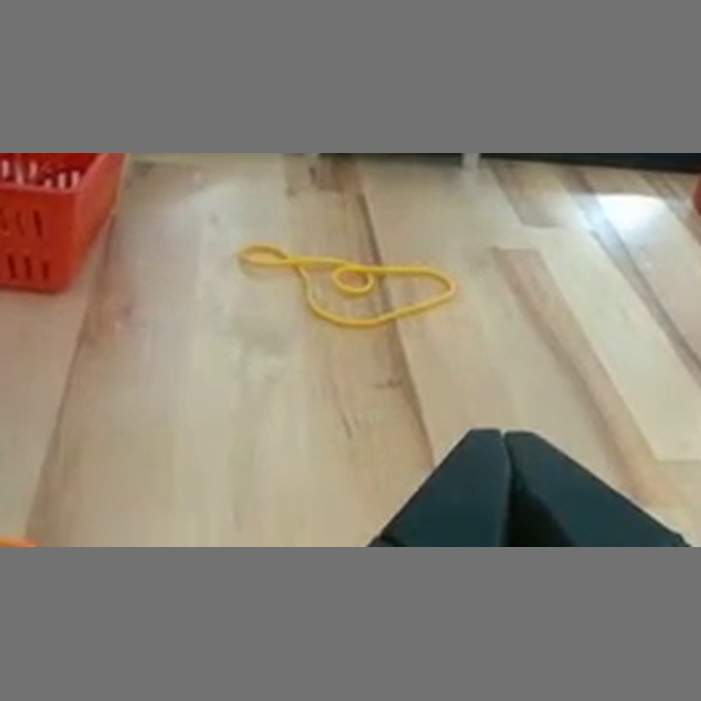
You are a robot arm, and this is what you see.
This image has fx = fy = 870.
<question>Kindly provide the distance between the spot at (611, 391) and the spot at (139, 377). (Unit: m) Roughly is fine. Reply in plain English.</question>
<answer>About 0.20 metres, straight-line.</answer>
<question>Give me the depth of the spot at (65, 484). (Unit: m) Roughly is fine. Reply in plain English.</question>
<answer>Its depth is about 0.30 metres.</answer>
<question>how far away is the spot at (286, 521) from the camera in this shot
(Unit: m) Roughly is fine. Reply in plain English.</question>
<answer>I'd estimate 0.30 metres.</answer>
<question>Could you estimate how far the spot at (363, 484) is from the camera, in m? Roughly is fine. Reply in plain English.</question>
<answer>I'd say 0.32 metres.</answer>
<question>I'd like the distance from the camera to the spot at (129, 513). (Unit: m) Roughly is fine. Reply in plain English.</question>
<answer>Close to 0.29 metres.</answer>
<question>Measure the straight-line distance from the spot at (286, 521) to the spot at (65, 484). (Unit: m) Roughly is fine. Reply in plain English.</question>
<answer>~0.08 metres</answer>
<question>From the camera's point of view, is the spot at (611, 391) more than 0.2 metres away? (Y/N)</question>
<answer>Y</answer>
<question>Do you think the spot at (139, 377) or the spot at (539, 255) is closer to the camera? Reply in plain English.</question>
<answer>That would be the spot at (139, 377).</answer>
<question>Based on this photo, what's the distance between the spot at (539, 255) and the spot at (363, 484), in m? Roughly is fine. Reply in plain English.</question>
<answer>It's about 0.22 metres.</answer>
